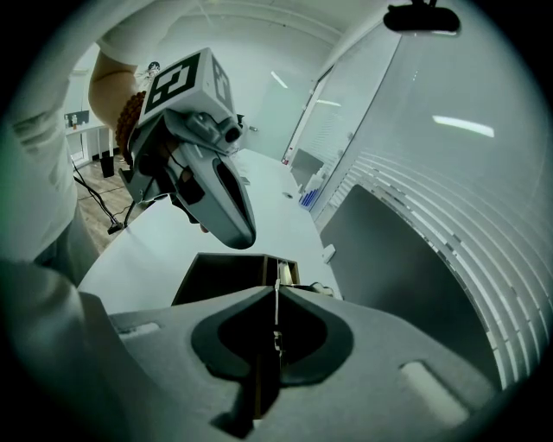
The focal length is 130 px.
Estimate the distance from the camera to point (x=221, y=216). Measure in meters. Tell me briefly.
I'd estimate 0.100 m.
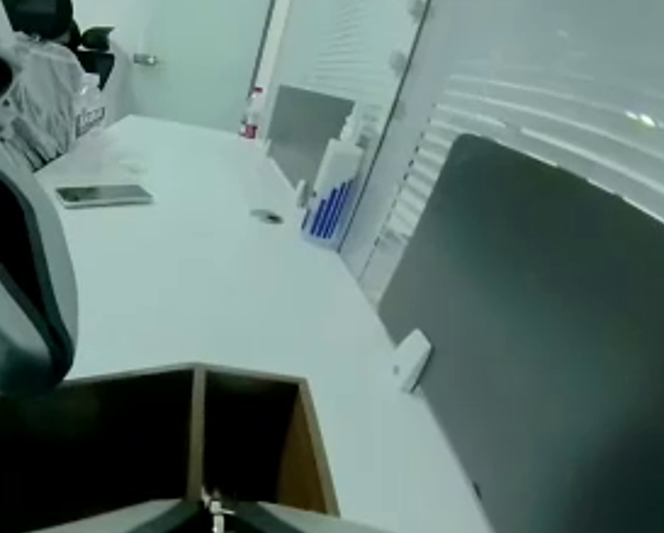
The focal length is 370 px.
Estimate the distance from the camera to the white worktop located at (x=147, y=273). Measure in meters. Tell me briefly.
I'd estimate 0.402 m.
